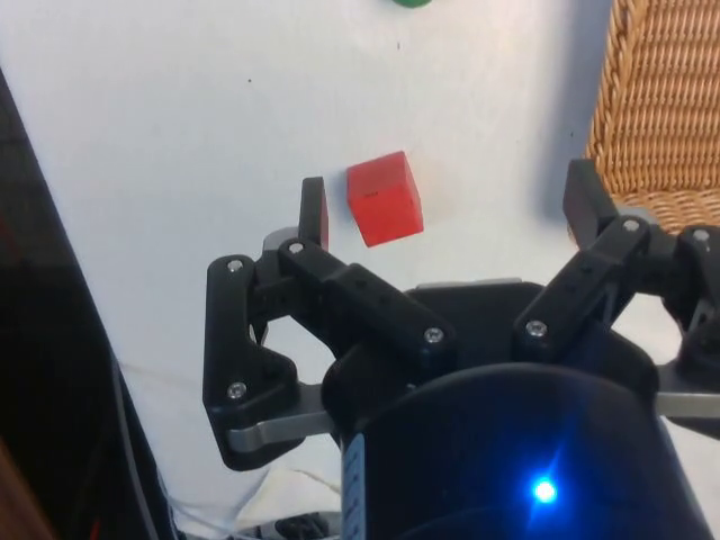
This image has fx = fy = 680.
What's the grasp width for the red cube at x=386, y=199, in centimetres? About 5.5cm across.
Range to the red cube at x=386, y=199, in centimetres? About 52.1cm.
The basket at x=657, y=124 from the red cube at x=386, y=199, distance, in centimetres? My estimate is 21.2cm.
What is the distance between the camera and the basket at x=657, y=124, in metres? 0.520m.
